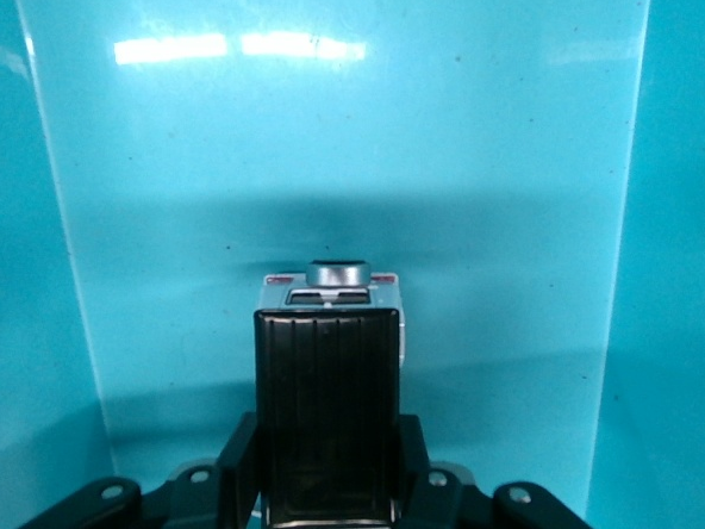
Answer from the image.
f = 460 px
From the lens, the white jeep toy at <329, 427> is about fourteen centimetres away.
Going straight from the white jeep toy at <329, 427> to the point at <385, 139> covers ten centimetres.
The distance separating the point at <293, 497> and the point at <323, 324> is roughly six centimetres.
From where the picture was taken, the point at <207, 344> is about nineteen centimetres away.
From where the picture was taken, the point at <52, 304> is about sixteen centimetres away.
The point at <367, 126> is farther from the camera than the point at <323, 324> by four centimetres.
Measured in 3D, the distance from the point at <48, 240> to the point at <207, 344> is seven centimetres.
